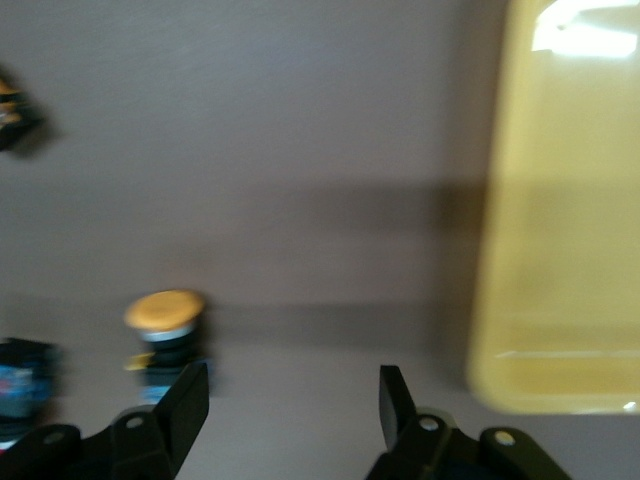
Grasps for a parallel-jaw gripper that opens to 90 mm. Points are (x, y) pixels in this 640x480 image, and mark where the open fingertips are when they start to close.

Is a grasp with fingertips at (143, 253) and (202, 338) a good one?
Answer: No

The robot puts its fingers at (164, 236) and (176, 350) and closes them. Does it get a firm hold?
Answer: No

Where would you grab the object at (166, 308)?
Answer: [[123, 335], [219, 341]]

